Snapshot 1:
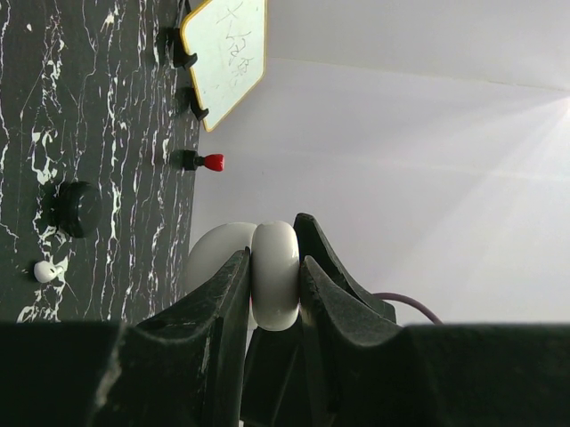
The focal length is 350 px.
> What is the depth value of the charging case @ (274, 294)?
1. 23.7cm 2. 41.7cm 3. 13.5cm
3
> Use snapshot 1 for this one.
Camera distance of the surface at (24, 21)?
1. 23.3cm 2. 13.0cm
1
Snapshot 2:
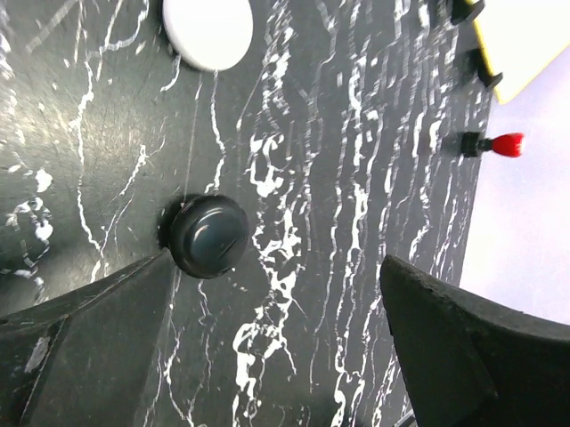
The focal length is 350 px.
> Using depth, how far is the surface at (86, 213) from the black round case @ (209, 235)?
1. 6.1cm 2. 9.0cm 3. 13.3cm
1
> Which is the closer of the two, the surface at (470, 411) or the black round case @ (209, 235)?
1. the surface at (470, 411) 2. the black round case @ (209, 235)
1
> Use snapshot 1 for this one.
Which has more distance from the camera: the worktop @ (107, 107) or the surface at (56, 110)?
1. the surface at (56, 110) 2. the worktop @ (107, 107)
2
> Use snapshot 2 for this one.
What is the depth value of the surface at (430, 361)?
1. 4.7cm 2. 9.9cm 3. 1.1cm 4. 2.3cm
2
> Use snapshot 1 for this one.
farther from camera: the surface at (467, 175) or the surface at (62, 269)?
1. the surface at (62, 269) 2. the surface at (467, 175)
2
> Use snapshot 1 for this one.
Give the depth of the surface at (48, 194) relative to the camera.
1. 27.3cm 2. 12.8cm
1
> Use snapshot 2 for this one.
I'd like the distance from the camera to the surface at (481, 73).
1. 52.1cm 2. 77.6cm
1
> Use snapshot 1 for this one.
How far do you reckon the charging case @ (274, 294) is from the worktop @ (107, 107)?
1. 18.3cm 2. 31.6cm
2
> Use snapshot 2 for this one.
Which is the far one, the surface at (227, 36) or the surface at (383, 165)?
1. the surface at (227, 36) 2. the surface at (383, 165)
2
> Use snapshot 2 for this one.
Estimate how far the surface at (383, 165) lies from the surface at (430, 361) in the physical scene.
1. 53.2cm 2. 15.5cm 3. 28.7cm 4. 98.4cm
3
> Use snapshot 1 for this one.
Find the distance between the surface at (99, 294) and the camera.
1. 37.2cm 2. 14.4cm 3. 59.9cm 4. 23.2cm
1
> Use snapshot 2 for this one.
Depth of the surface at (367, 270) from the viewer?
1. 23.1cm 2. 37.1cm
2
